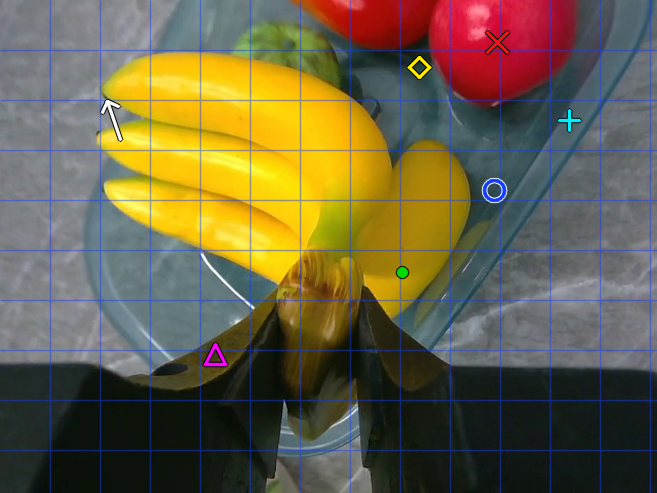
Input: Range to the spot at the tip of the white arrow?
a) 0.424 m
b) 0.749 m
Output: a
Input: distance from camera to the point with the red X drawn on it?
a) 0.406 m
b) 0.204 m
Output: b
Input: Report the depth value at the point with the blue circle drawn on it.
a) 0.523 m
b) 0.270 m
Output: b
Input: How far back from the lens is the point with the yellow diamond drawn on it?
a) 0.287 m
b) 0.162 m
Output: a
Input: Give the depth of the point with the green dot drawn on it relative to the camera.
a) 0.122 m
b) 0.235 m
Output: b
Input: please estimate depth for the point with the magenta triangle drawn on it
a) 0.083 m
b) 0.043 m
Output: a
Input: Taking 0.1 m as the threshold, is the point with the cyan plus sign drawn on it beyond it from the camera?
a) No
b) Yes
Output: b
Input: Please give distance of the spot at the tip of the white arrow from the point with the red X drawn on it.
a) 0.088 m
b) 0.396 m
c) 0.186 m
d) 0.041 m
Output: b
